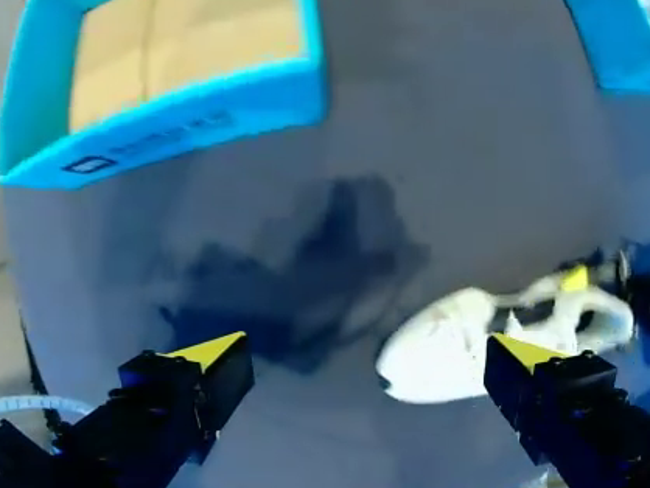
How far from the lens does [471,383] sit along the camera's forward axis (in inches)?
11.18

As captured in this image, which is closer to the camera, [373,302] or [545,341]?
[545,341]

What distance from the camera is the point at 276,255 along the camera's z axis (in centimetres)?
35.7

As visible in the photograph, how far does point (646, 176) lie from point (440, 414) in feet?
1.59

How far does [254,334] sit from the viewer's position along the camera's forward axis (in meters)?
0.37

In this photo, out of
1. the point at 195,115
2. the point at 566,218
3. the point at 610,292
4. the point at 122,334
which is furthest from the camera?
the point at 122,334

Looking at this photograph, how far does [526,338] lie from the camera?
10.63 inches

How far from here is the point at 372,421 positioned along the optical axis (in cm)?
37.5

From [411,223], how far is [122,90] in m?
0.41

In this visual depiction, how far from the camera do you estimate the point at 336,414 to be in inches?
14.78

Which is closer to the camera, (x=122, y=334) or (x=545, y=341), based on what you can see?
(x=545, y=341)

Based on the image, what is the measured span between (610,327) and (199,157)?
1.690 ft

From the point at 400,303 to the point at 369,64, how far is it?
0.27 meters

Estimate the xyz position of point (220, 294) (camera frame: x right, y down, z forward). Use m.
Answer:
(-0.122, 0.059, 0.364)

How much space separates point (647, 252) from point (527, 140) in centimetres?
30.7

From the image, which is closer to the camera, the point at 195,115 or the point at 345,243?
the point at 195,115

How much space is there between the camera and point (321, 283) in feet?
1.18

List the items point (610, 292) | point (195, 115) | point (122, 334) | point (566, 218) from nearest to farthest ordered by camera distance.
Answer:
point (195, 115) < point (610, 292) < point (566, 218) < point (122, 334)

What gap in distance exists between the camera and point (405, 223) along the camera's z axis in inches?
13.69

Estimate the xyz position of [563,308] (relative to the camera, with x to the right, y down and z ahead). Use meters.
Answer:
(0.244, 0.074, 0.273)

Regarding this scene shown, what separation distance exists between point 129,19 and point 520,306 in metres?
0.63

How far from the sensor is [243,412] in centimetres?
38.2

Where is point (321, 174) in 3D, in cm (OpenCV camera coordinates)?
(-0.5, -7.3, 34.6)
